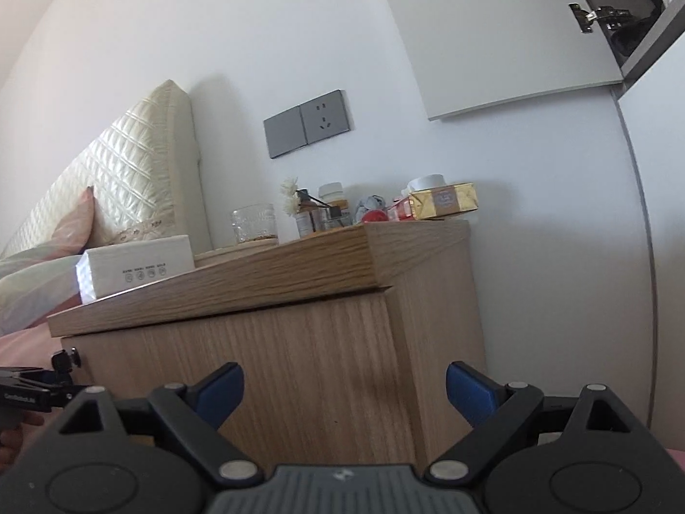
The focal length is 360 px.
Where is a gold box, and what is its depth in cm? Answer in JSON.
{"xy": [450, 200], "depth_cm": 24.5}
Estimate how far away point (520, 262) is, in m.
0.517
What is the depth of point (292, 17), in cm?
58.9
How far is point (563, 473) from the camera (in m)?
0.049
